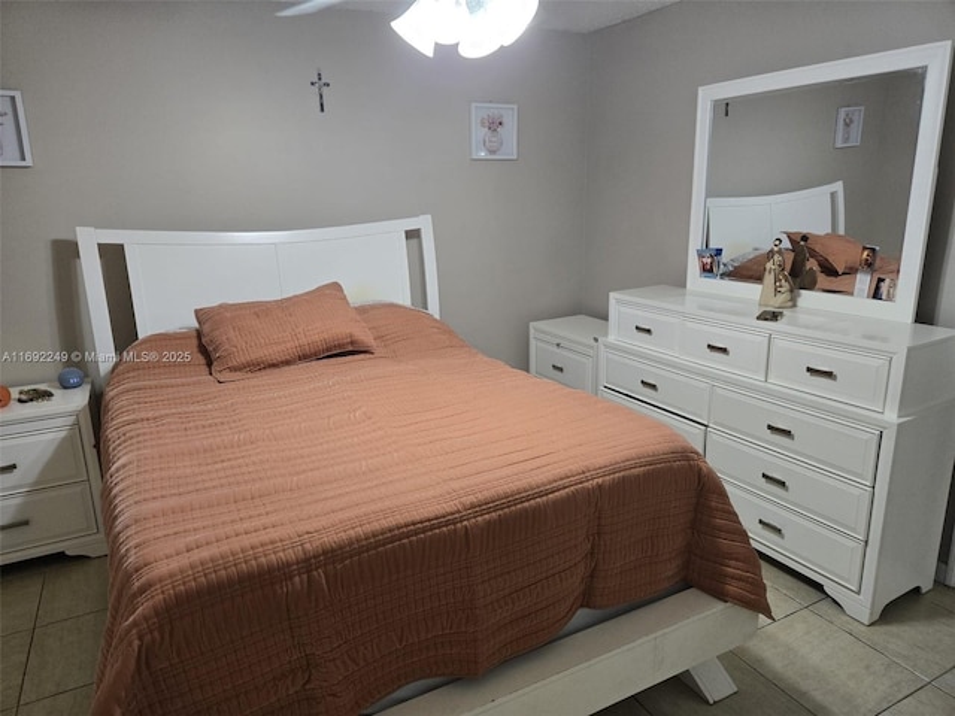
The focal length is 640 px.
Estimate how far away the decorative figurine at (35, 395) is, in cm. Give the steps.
Edges: (16, 398), (54, 393)
Physical size ≈ 14.7 cm
Apparent size = √((54 − 16)² + (398 − 393)²) = 38 px
Depth = focal length × physical size / apparent size = 640 × 14.7 / 38 = 247.6 cm
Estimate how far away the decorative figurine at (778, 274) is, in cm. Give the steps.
Edges: (781, 238), (775, 309)
Physical size ≈ 28.2 cm
Apparent size = √((781 − 775)² + (309 − 238)²) = 71 px
Depth = focal length × physical size / apparent size = 640 × 28.2 / 71 = 254.2 cm
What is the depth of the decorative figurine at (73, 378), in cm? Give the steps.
Edges: (57, 378), (85, 378)
Physical size ≈ 11.1 cm
Apparent size = 85 − 57 = 28 px
Depth = focal length × physical size / apparent size = 640 × 11.1 / 28 = 253.7 cm
